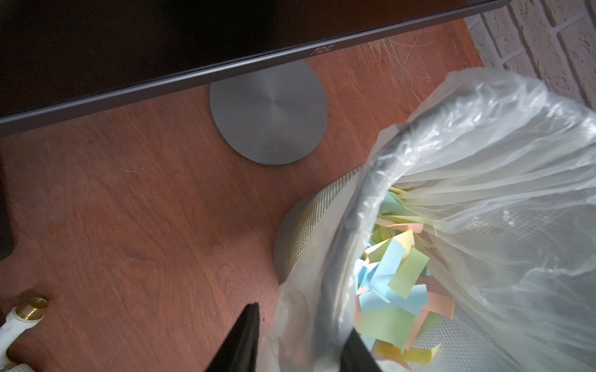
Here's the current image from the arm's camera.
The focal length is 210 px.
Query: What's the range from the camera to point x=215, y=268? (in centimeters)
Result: 29.8 centimeters
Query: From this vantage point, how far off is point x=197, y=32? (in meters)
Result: 0.138 meters
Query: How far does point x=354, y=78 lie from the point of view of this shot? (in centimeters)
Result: 39.8 centimeters
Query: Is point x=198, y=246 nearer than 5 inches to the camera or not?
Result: no
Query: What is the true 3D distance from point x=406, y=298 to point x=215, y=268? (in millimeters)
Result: 243 millimeters
